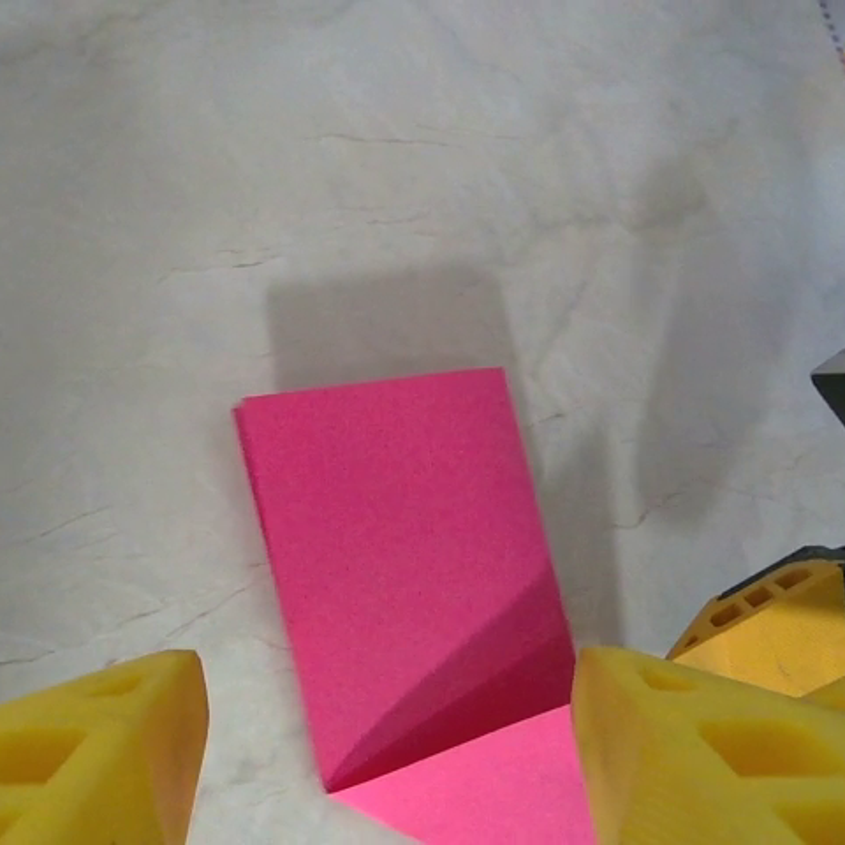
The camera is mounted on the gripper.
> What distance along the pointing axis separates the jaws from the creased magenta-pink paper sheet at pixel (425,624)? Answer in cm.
~7.6cm.
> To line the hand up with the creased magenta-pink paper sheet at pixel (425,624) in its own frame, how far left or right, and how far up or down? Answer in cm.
Right by 1.1cm / down by 5.8cm.
